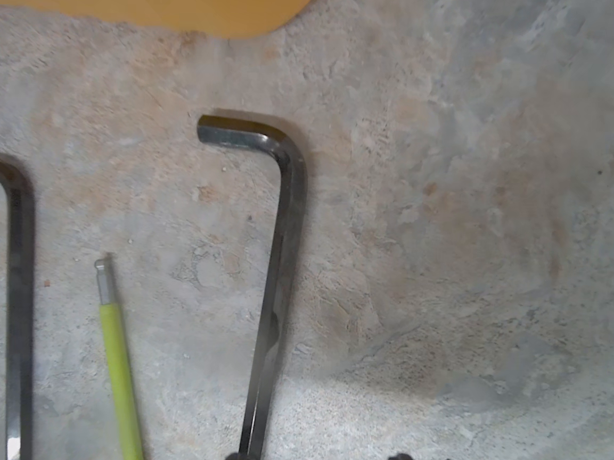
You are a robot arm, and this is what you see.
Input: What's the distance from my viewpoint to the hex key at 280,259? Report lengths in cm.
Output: Its depth is about 14.8 cm.
